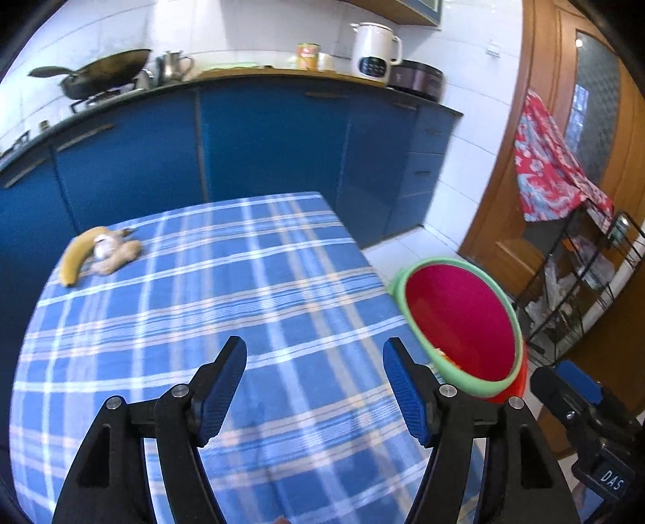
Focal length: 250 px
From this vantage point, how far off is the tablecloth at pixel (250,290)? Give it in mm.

284 mm

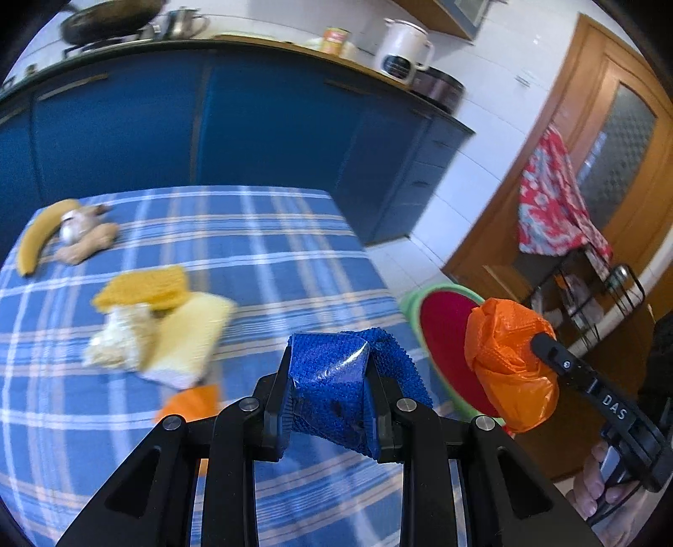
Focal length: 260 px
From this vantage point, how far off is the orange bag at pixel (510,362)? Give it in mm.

161 mm

